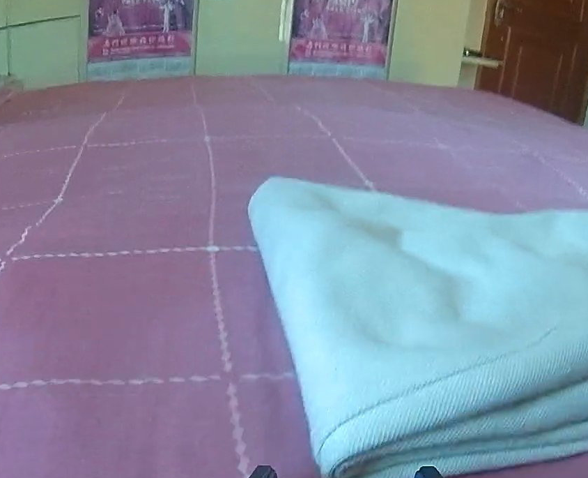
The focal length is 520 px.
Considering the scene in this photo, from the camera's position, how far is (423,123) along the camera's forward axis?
2.597 ft

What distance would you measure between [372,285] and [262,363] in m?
0.064

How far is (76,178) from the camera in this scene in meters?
0.507

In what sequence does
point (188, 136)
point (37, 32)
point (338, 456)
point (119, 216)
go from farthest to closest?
point (37, 32) > point (188, 136) > point (119, 216) > point (338, 456)

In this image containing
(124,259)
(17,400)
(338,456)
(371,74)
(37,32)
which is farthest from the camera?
(371,74)

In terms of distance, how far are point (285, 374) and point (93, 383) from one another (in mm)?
91

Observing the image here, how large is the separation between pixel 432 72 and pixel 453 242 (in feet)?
6.529

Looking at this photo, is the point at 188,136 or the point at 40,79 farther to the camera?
the point at 40,79

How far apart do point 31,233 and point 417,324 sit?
31.6cm

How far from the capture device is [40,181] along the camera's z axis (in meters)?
0.501

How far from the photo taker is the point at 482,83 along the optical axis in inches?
105.07

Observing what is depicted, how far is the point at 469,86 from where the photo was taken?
2.584 m

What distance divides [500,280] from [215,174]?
1.089 ft

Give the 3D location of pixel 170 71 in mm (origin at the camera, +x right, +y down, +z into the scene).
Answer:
(-463, -638, 1856)

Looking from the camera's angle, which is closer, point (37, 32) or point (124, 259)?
point (124, 259)

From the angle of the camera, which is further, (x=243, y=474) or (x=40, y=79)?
(x=40, y=79)

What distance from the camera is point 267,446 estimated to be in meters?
0.194

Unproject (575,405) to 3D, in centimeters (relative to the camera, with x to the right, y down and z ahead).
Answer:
(11.3, 6.3, 18.1)

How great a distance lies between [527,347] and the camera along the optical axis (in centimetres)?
18.3

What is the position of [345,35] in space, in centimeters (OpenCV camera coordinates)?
(18.1, -81.3, 195.3)

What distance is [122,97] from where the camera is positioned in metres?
0.969

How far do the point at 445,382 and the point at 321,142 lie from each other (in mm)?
489

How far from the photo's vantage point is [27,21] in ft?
5.357
